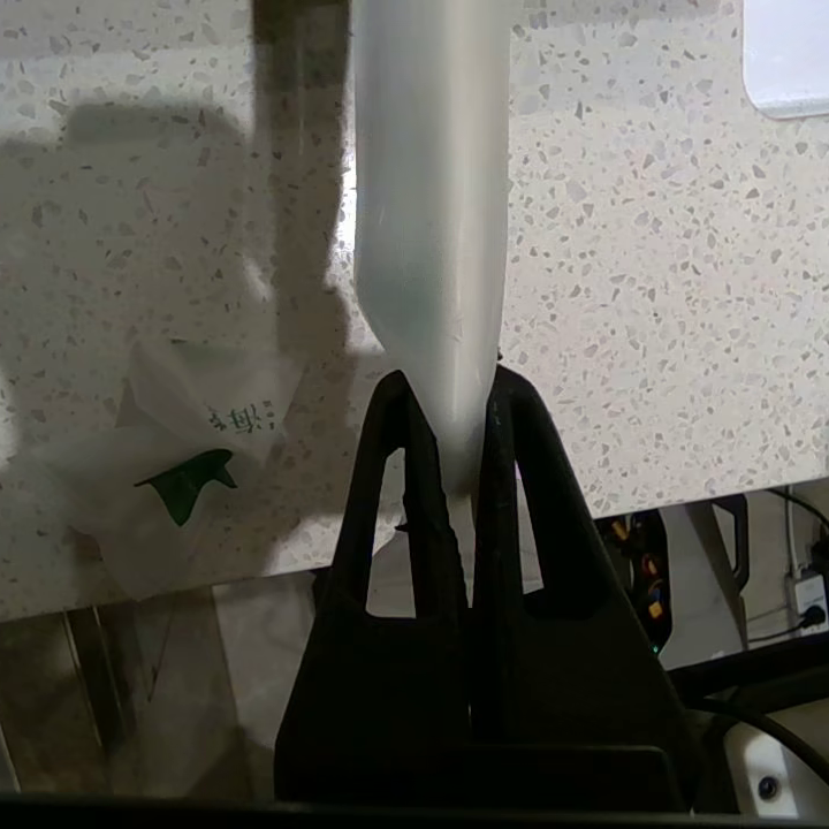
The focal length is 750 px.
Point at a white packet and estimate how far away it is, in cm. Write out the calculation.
Location: (146, 476)
Edges: (91, 534), (260, 353)
Size in the image = √((260 - 91)² + (534 - 353)²) = 248 px
Physical size ≈ 7.4 cm
Depth = focal length × physical size / size in the image = 750 × 7.4 / 248 = 22.4 cm
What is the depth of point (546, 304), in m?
0.248
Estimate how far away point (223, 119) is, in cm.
21.8
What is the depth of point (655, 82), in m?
0.234
